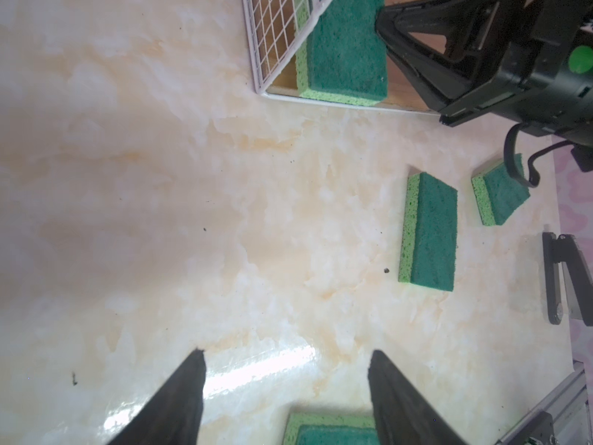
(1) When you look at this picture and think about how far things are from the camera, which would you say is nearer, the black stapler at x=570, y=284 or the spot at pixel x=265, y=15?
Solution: That's the spot at pixel x=265, y=15.
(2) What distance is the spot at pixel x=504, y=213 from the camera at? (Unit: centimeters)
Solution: Close to 37.0 centimeters.
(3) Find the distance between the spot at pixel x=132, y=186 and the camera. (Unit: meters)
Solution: Roughly 0.154 meters.
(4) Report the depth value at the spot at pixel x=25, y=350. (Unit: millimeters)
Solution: 125 millimeters from the camera.
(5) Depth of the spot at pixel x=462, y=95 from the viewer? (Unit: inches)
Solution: The spot at pixel x=462, y=95 sits about 7.2 inches away.
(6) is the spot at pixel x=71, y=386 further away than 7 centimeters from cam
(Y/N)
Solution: Y
